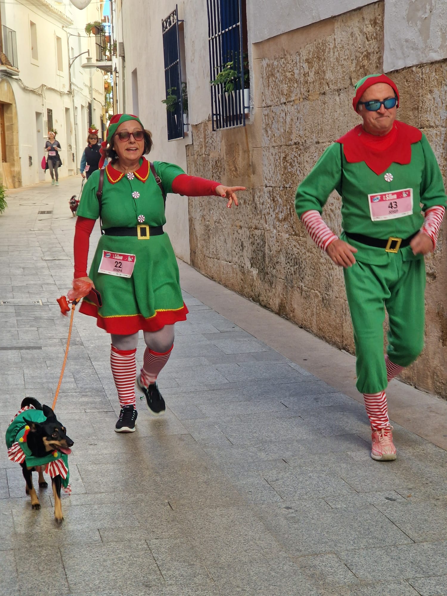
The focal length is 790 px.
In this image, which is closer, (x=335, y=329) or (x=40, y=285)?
(x=335, y=329)

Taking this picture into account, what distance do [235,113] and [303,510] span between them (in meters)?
5.69

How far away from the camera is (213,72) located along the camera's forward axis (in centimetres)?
905

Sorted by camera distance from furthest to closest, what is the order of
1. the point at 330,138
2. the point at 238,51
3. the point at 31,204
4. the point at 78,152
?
the point at 78,152
the point at 31,204
the point at 238,51
the point at 330,138

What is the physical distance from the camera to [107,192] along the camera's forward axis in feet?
13.6

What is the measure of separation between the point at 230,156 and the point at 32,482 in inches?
234

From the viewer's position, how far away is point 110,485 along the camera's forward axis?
12.0ft

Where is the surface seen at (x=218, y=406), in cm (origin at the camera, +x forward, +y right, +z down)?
(484, -3, 67)

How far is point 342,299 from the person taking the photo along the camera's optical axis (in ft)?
20.1

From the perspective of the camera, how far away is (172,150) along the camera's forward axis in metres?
12.1

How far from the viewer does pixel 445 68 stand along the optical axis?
4551mm

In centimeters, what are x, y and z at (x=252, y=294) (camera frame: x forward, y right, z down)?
(830, 31, -4)

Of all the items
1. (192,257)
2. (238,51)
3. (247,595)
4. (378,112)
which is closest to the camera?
(247,595)

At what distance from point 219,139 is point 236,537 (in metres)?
6.68

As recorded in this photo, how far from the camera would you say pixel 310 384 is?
17.3ft

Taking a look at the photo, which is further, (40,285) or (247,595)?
(40,285)

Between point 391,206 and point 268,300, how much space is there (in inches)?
161

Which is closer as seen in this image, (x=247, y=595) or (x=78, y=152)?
(x=247, y=595)

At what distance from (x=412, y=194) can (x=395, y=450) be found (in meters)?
1.28

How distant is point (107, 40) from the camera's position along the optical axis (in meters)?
33.3

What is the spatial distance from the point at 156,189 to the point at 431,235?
1.46 m

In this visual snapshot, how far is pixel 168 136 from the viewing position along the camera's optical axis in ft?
39.5

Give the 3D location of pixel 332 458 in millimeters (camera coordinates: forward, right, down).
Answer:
(3939, 547, 805)
